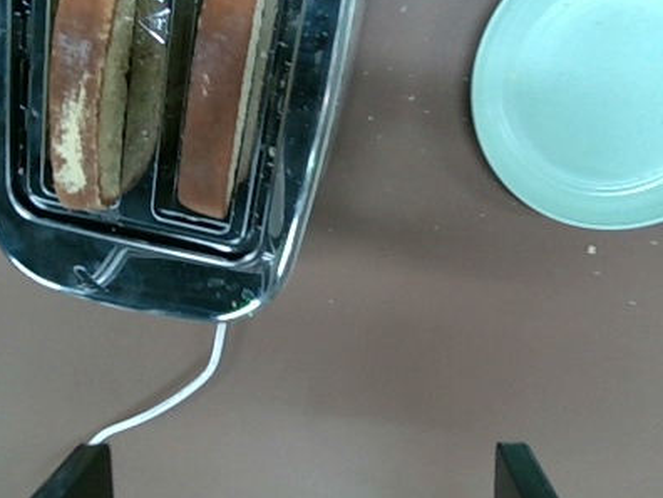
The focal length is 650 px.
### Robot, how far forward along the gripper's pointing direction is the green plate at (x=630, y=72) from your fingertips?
Approx. 0.281 m.

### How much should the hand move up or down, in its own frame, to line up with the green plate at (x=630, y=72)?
0.131 m up.

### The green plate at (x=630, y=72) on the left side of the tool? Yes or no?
No

